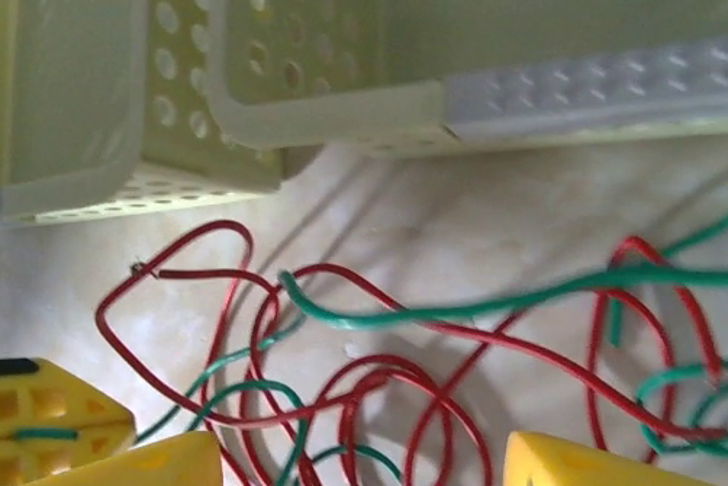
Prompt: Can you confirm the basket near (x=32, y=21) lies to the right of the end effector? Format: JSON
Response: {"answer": false}

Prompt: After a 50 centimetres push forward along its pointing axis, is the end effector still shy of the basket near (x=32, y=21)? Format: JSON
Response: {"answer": false}

